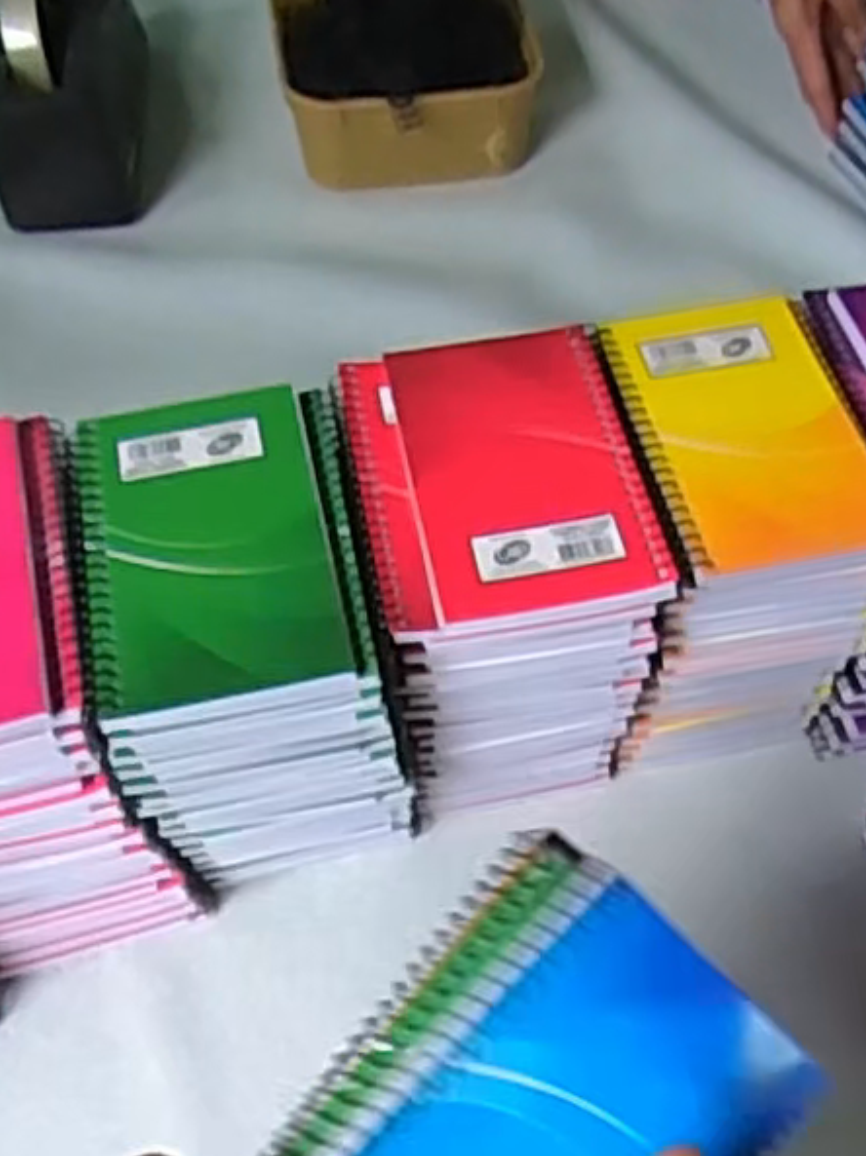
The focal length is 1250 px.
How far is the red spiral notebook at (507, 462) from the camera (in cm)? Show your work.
Opposite edges: (477, 339), (538, 623)
Real size ≈ 10.5 cm
Apparent size = √((538 - 477)² + (623 - 339)²) = 290 px
Distance = focal length × real size / apparent size = 1250 × 10.5 / 290 = 45.3 cm
